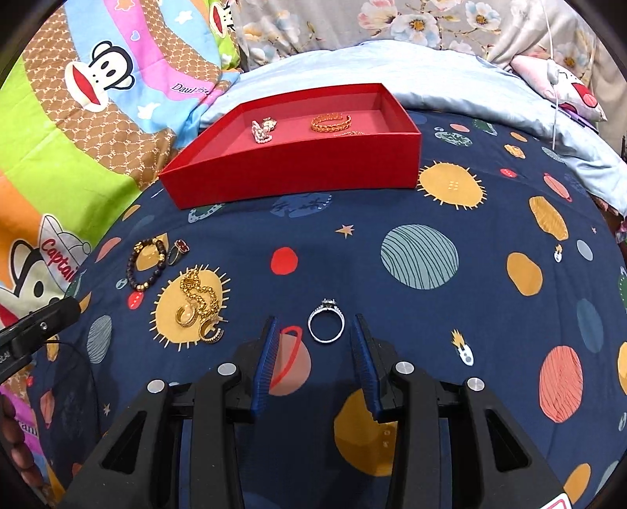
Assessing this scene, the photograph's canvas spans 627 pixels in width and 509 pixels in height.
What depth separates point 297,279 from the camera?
5.88 inches

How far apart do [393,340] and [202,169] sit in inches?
7.85

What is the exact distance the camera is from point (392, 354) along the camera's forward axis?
0.278 feet

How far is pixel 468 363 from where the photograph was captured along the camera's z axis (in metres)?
0.098

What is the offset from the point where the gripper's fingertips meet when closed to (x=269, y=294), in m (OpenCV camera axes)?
(-0.029, -0.018, 0.018)

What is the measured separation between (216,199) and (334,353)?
17.8 centimetres

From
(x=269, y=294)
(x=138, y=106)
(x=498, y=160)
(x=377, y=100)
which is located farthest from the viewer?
(x=138, y=106)

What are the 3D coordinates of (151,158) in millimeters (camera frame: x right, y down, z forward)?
(-290, -186, 329)

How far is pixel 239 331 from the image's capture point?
135 millimetres

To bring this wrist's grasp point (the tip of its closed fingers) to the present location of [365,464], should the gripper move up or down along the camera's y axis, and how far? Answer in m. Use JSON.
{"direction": "down", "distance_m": 0.054}

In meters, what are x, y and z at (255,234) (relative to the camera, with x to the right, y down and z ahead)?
(-0.045, -0.022, 0.180)

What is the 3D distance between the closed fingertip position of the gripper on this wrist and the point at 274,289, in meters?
0.039

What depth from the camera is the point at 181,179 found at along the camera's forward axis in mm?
195

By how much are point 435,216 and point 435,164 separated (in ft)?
0.270

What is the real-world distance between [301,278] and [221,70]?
2.572ft

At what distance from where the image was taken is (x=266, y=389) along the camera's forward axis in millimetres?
77

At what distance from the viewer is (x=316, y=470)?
82mm

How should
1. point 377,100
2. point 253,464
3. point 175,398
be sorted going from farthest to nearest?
point 377,100 > point 253,464 > point 175,398

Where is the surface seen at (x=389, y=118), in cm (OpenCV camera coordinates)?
(9.4, -18.5, 25.9)

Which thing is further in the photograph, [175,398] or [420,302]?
[420,302]

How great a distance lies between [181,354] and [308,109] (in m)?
0.378

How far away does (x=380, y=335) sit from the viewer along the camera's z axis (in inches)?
4.68

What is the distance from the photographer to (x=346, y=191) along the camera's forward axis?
19.2 cm

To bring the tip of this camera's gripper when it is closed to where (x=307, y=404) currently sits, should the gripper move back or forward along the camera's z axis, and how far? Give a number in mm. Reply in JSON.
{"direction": "back", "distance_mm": 25}

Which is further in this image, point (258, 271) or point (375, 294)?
point (258, 271)

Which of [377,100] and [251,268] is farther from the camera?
[377,100]

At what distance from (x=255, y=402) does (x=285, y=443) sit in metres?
0.053
